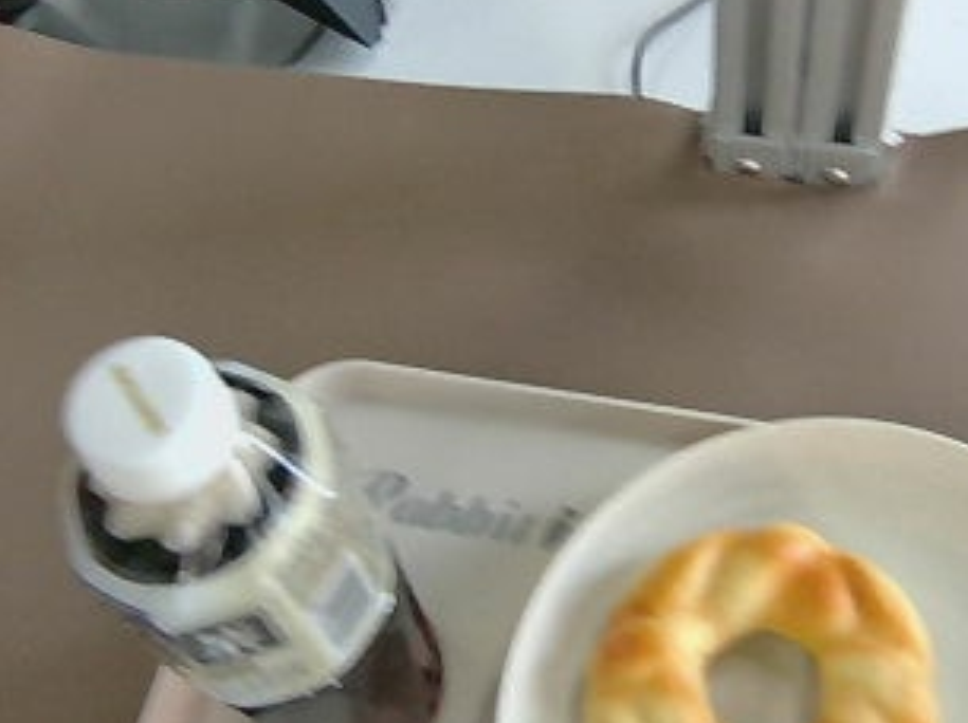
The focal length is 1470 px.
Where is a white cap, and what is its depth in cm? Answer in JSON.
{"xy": [147, 413], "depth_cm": 32.3}
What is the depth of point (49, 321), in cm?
56.8
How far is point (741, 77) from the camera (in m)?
0.52
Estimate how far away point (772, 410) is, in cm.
51.2
